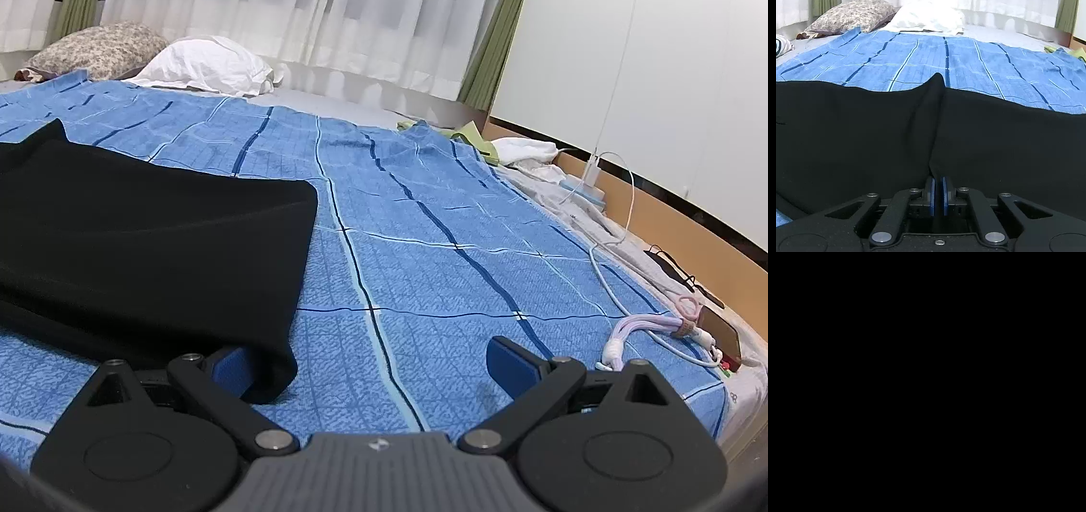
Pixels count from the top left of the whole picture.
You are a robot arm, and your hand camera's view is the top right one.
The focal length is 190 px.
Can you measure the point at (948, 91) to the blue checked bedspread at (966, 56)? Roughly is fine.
312 mm or so.
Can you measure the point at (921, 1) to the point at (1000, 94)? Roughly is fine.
1028 mm or so.
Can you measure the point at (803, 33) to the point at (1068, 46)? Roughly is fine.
2354 mm or so.
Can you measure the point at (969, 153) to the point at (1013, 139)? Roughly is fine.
64 mm or so.
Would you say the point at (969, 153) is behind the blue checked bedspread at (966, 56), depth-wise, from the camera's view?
no
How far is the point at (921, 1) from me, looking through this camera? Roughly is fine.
Roughly 1056 mm from the viewpoint.
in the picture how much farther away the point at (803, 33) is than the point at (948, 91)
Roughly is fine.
About 852 mm further away.
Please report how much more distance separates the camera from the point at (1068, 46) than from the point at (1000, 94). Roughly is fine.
1055 mm behind.
